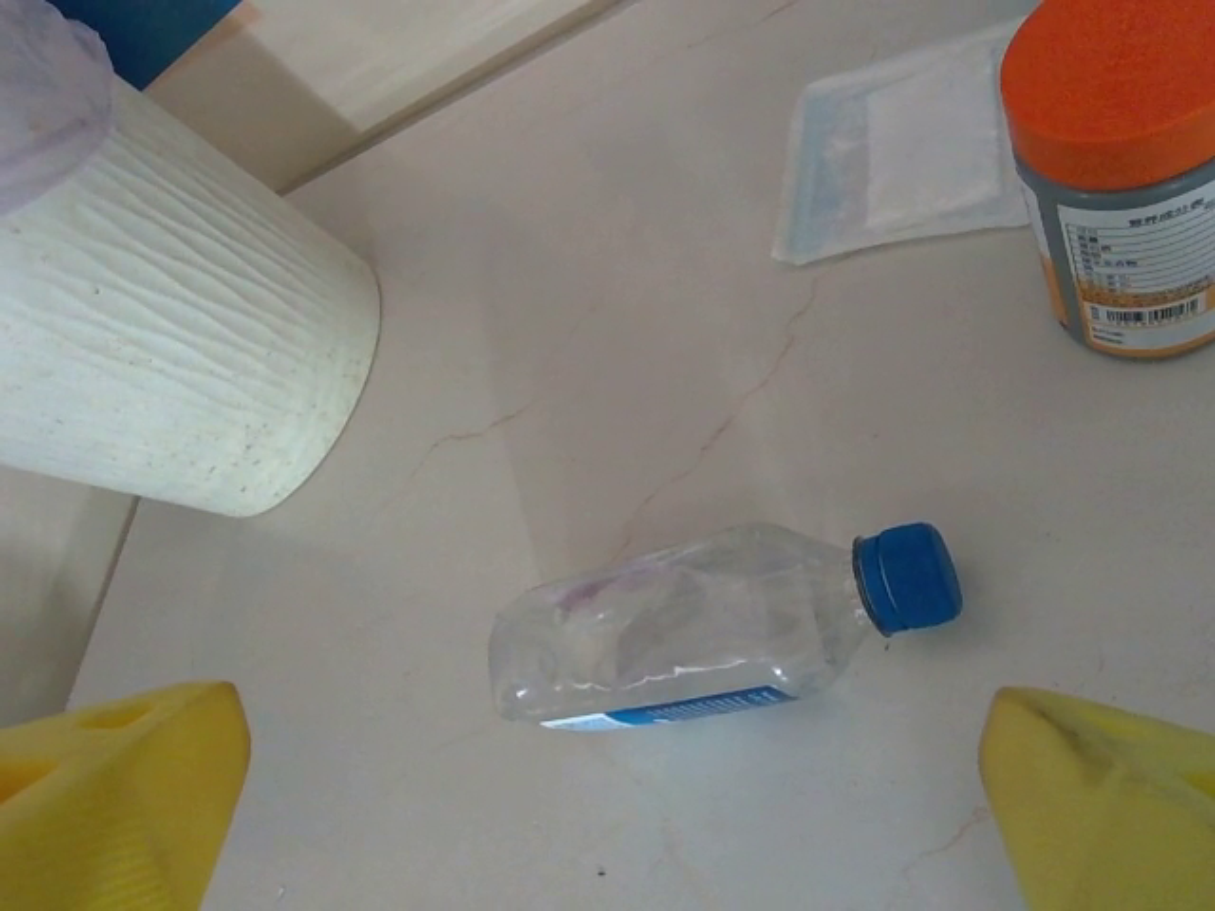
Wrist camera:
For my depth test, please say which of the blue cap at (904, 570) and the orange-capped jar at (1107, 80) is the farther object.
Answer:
the blue cap
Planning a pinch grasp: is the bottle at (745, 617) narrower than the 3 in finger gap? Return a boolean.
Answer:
true
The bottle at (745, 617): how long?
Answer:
6.3 in
